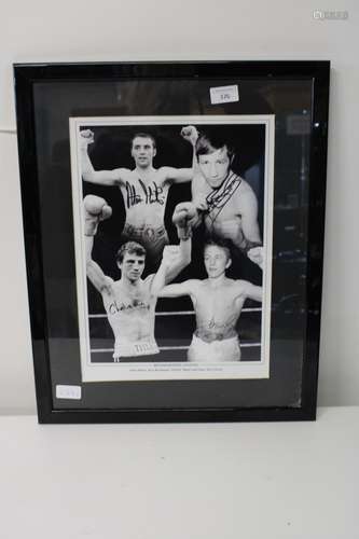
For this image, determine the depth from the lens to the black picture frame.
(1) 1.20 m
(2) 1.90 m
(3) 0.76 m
1
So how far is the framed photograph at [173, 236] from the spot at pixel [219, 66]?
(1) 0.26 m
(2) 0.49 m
1
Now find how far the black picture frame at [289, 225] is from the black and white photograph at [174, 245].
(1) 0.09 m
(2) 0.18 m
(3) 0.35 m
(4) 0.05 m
2
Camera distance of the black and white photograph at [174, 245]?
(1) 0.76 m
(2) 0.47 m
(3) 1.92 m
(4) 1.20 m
4
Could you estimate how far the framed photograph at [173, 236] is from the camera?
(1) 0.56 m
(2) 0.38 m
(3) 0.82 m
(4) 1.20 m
4
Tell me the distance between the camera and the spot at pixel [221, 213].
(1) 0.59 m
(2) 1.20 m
2
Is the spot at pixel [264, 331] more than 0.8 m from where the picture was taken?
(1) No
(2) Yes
2
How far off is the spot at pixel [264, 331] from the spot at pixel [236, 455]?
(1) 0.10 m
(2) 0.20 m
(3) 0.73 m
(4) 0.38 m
2
